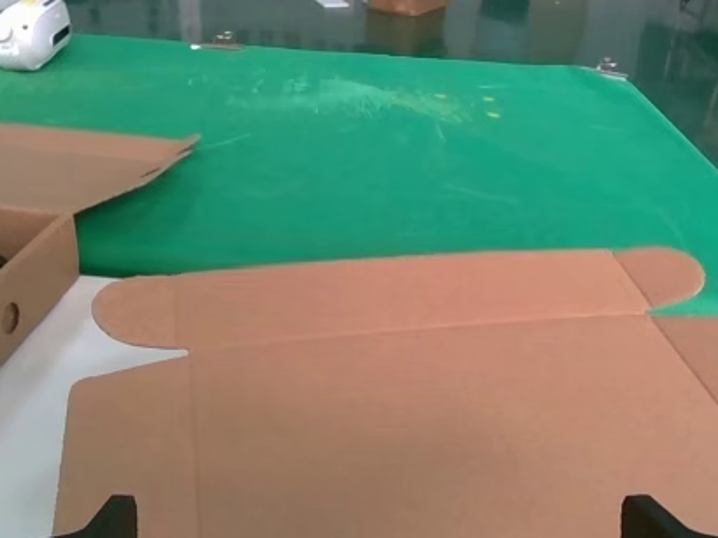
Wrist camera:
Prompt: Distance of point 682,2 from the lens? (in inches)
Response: 172.0 in

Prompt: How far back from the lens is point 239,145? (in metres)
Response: 0.670 m

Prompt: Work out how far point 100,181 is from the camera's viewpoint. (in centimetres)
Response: 54.0 cm

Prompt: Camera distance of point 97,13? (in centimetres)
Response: 374.5 cm

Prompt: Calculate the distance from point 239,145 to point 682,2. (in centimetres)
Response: 458.1 cm

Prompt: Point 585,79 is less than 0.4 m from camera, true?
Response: No

